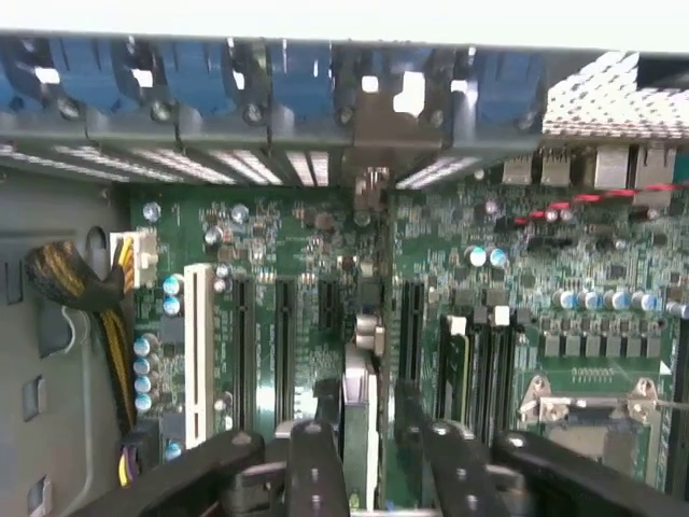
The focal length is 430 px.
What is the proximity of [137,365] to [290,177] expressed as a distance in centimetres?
11.9

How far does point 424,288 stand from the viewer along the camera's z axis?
0.683 ft

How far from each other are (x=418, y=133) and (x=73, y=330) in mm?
143

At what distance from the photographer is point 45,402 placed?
6.05 inches

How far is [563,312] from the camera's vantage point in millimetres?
211

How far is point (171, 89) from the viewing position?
0.083m

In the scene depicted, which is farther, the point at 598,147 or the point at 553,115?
the point at 598,147

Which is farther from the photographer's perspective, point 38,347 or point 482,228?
point 482,228

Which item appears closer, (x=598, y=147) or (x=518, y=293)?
(x=598, y=147)

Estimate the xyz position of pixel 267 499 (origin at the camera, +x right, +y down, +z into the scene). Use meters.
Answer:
(-0.017, 0.052, 0.093)

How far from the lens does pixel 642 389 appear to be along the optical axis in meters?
0.216

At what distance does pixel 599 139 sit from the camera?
0.552 feet

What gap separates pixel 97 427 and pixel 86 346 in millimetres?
39

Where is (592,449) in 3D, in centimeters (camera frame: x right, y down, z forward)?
(12.9, 9.6, 21.6)

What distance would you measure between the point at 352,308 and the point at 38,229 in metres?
0.131

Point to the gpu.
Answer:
(361, 425)

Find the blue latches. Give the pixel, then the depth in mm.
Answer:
(303, 81), 81 mm

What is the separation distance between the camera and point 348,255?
206 millimetres

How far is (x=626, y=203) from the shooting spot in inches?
7.24
